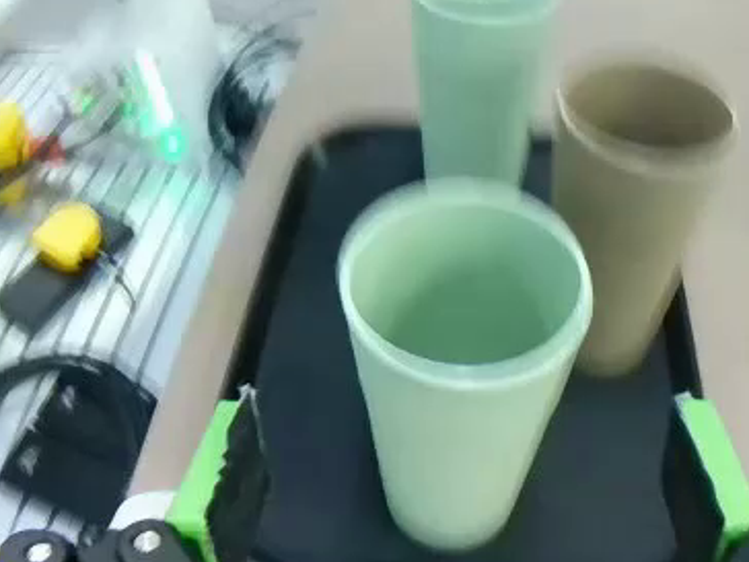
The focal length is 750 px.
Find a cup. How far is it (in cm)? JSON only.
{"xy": [496, 40], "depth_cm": 39.5}
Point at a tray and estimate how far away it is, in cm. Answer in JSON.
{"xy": [589, 534], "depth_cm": 34.7}
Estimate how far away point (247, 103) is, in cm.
77.8
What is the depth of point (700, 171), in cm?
30.7
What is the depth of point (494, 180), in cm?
47.8
